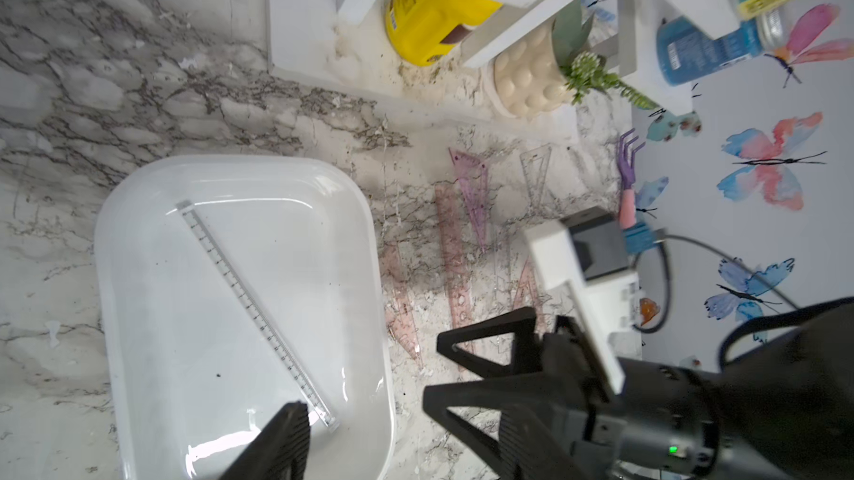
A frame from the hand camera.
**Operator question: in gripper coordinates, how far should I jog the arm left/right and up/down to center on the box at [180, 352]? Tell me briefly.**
Shift 16.3 cm to the left and 8.7 cm down.

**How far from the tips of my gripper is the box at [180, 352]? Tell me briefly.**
21.6 cm in a straight line.

